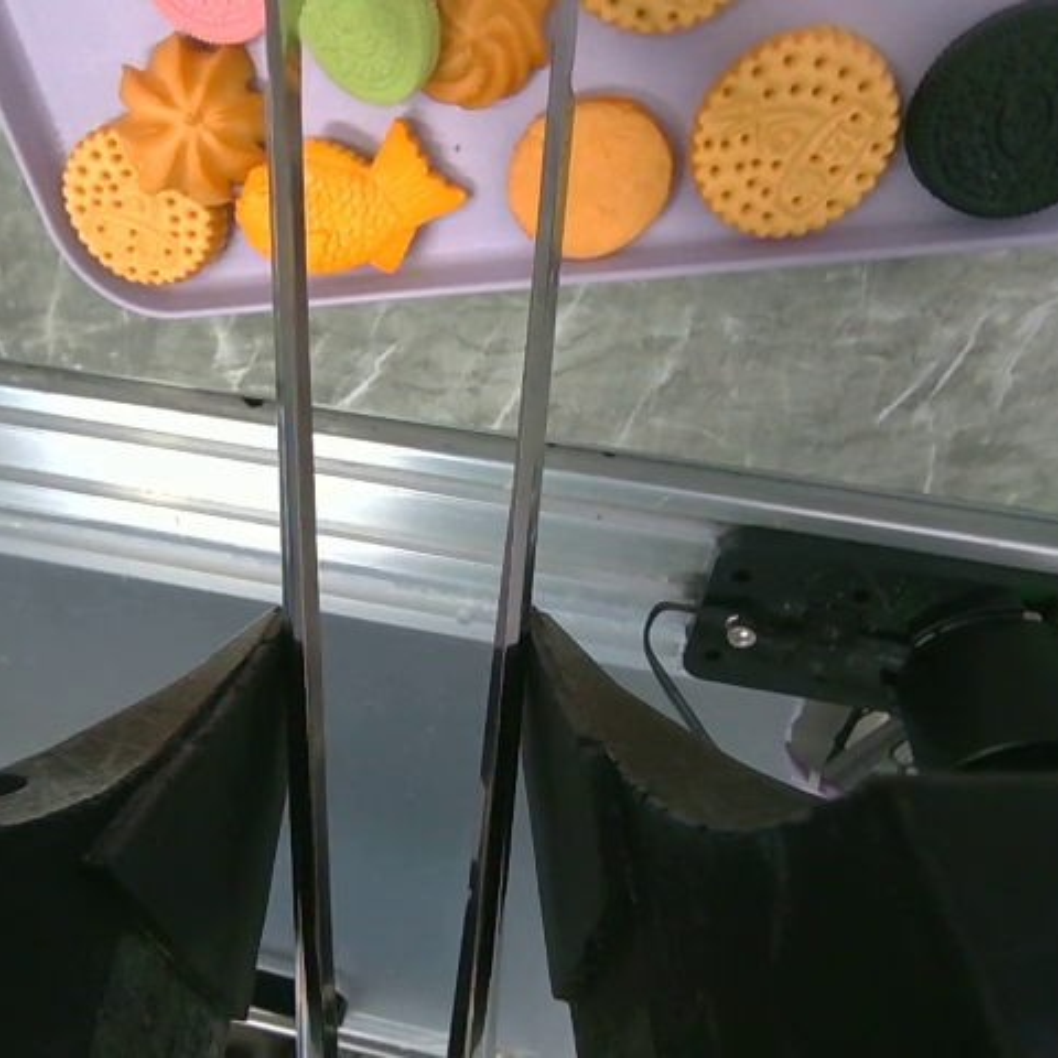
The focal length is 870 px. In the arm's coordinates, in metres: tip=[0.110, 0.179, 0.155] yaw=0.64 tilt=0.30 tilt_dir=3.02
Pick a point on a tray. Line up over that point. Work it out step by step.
Tray: at (51, 56)
Where the gripper would land: (531, 292)
Offset right in the image ~ -0.140 m
Offset up in the image ~ 0.061 m
Image right, in the arm's axes = (cos(yaw), sin(yaw)) = (cos(0.64), sin(0.64)) = (0.802, 0.597)
Image up, in the arm's axes = (-sin(yaw), cos(yaw)) = (-0.597, 0.802)
Move = offset right * image right + offset up * image up = -0.140 * (0.802, 0.597) + 0.061 * (-0.597, 0.802) = (-0.149, -0.035) m
Target = tip + move = (0.110, 0.179) + (-0.149, -0.035) = (-0.039, 0.144) m
Length of the move = sqrt((-0.149)**2 + (-0.035)**2) = 0.153 m
Already lined up (within 0.02 m)? 0.153 >= 0.02, so no
